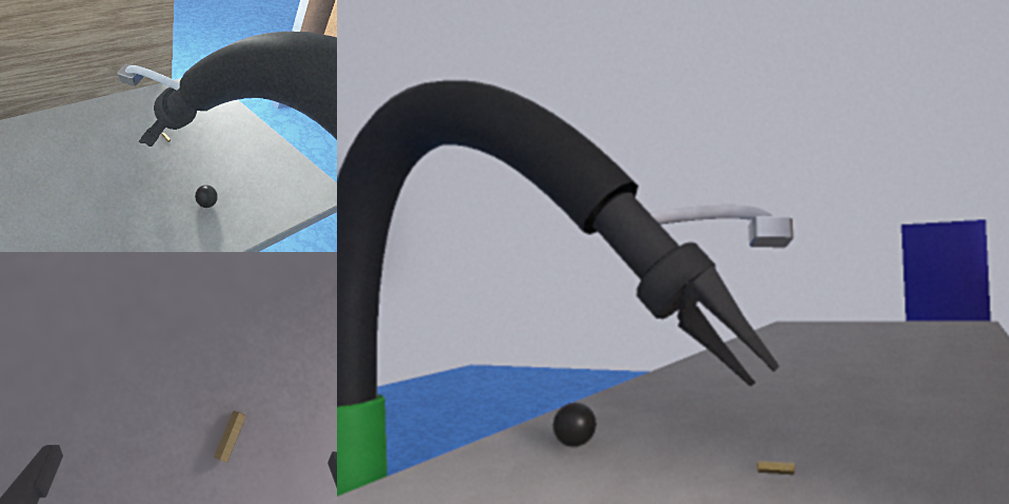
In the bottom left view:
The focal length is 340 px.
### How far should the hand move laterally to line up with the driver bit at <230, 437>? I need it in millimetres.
Right: 20 millimetres

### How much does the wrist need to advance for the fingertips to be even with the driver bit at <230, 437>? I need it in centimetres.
5.6 centimetres

